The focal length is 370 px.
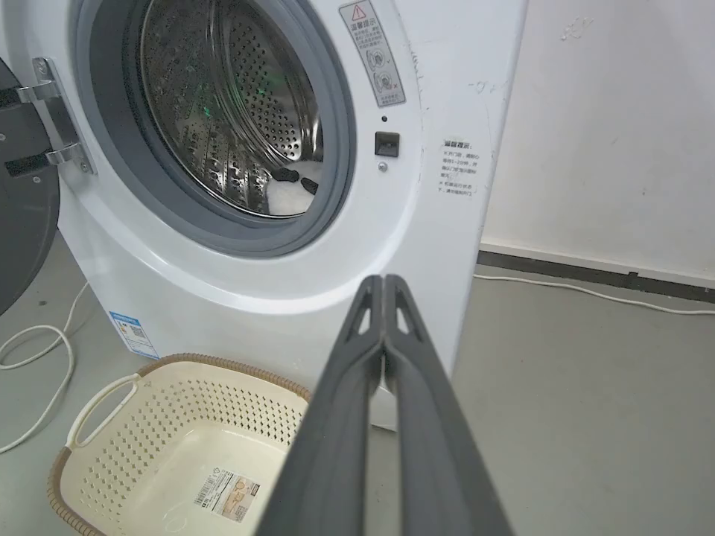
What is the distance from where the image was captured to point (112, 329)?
824mm

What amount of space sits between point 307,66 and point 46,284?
1024mm

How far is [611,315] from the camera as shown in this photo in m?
0.797

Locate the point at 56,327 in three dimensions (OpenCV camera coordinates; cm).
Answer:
(-67.9, 13.6, 83.7)

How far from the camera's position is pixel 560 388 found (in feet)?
2.172

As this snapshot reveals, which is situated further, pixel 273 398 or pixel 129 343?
pixel 129 343

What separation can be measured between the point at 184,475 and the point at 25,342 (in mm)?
545

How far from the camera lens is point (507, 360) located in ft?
2.361

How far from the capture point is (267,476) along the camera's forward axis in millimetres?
557

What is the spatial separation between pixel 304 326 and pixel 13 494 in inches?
21.21

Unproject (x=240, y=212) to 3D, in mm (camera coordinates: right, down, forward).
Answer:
(-174, -83, 552)

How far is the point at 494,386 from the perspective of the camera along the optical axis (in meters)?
0.675

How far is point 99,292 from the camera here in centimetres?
63.5

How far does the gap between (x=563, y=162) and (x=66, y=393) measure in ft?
3.610

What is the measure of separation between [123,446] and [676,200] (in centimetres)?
109.5

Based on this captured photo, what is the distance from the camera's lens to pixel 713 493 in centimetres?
50.1

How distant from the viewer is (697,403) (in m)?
0.614

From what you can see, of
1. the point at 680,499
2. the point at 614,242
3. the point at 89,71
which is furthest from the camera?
the point at 614,242

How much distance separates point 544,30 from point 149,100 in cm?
68.3

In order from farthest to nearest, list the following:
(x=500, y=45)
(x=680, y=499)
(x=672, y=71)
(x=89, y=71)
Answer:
(x=672, y=71) > (x=680, y=499) > (x=89, y=71) > (x=500, y=45)

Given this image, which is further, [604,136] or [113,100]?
[604,136]

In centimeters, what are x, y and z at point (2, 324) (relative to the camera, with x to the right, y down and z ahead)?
(-82.6, 13.1, 85.4)

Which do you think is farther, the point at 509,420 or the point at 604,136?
the point at 604,136
